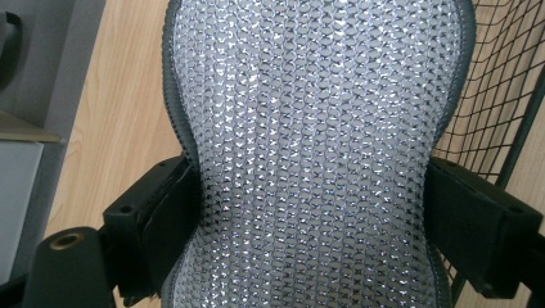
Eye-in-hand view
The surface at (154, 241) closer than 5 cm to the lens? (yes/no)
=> no
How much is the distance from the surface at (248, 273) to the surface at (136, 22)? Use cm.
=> 31.7 cm
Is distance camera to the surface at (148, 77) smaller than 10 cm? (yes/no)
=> no
